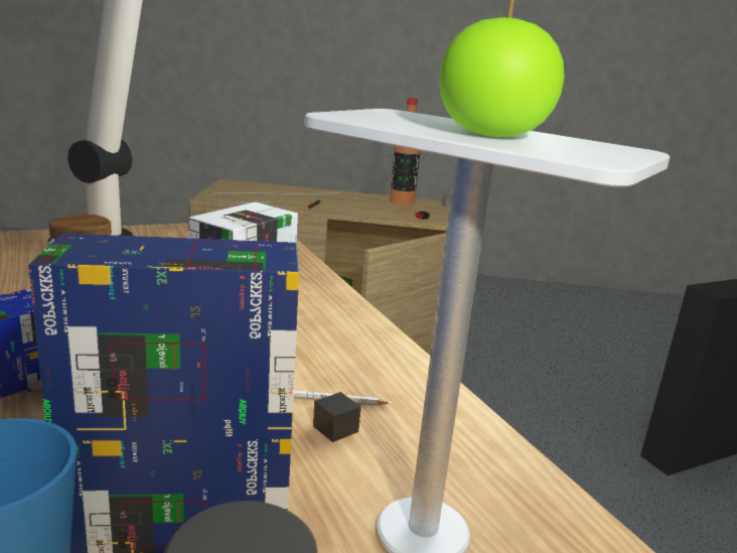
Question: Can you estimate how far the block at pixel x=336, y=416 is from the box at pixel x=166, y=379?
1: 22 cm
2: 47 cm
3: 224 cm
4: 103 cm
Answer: 1

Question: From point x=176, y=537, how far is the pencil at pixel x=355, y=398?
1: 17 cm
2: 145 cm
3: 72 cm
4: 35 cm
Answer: 4

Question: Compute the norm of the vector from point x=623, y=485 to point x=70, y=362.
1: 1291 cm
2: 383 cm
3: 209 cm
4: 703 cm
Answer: 3

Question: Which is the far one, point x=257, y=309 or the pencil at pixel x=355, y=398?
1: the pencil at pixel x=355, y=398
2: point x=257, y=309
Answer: 1

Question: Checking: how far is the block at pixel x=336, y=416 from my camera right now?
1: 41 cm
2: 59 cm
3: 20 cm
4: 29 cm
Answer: 2

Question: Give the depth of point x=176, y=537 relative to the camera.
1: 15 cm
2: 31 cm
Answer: 2

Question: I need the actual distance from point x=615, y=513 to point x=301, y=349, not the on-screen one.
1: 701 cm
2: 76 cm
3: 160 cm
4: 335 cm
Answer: 3

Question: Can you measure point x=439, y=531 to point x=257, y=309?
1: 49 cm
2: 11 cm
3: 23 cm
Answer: 3

